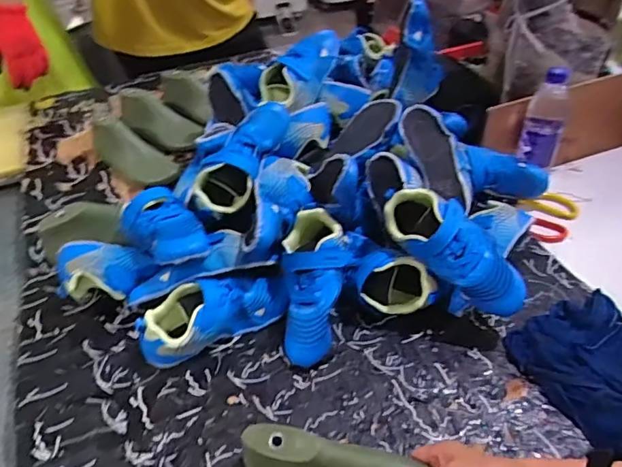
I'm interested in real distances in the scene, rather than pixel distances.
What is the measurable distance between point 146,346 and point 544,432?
1.614 feet

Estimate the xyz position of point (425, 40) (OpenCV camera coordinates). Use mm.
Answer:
(213, -359, 968)

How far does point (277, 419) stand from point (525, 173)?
60.0cm

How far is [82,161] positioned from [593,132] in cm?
102.7

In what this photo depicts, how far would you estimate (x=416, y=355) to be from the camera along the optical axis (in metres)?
0.70

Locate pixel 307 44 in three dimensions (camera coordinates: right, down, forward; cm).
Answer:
(-0.7, -35.0, 96.4)

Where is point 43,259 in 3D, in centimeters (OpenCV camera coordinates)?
(-43.3, 4.2, 84.1)

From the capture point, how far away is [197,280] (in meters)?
0.71

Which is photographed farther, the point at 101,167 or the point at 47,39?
the point at 47,39

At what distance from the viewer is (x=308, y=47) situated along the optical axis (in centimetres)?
96.2

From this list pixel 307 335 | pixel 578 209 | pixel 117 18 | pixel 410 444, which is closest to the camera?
pixel 410 444

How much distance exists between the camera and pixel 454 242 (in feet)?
2.18

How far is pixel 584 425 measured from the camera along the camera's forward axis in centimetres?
60.8

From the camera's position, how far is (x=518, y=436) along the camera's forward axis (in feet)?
1.99

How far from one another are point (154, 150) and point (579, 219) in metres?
0.80

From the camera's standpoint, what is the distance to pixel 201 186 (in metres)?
0.77

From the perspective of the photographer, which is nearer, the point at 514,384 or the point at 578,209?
the point at 514,384

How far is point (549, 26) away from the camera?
916 mm

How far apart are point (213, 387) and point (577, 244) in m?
0.65

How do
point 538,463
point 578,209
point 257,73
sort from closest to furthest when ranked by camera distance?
point 538,463 → point 578,209 → point 257,73

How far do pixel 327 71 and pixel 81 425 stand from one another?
697mm

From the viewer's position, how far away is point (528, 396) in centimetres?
64.5

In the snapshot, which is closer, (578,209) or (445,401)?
(445,401)
